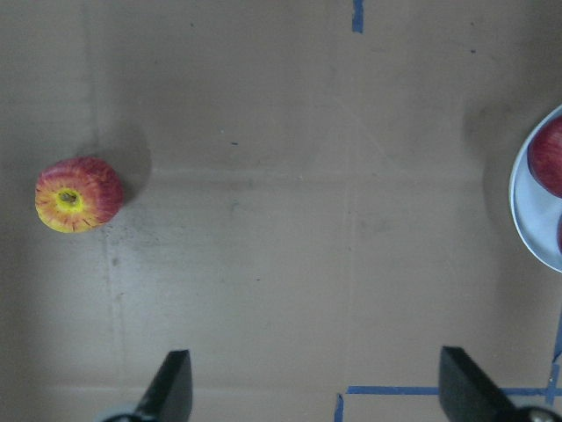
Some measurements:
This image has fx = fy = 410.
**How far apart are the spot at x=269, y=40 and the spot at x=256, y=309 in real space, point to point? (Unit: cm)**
roughly 26.8 centimeters

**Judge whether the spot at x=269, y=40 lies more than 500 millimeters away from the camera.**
Nope

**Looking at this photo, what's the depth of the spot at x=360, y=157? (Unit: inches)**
I'd estimate 15.7 inches.

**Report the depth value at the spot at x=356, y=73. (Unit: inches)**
That's 15.0 inches.

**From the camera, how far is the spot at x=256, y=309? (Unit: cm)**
43.4 centimeters.

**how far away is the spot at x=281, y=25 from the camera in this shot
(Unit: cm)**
Its depth is about 37.2 centimeters.

